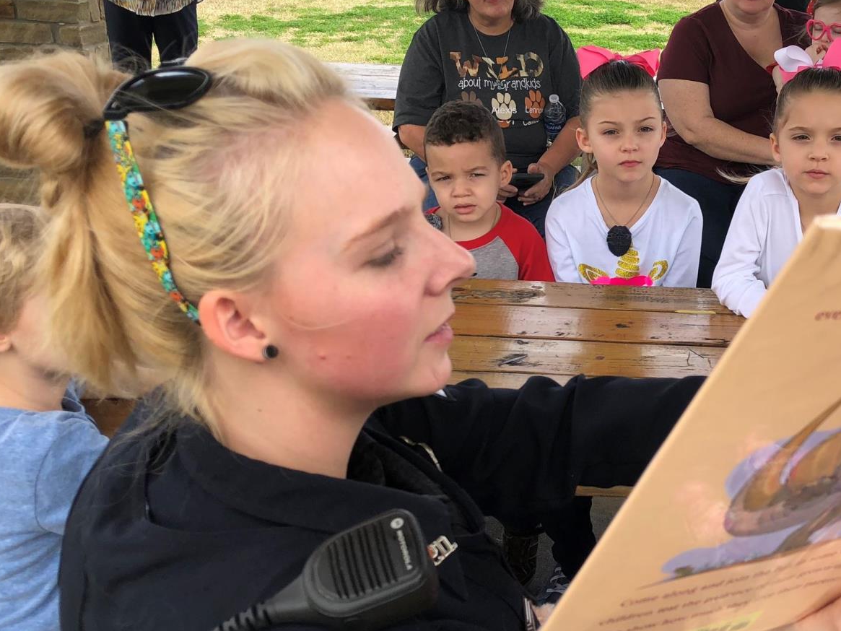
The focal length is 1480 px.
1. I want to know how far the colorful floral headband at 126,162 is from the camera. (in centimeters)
around 72.2cm
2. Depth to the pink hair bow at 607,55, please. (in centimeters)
around 231.0cm
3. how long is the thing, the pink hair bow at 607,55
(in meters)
around 0.139m
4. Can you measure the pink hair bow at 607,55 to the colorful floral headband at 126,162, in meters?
around 1.647m
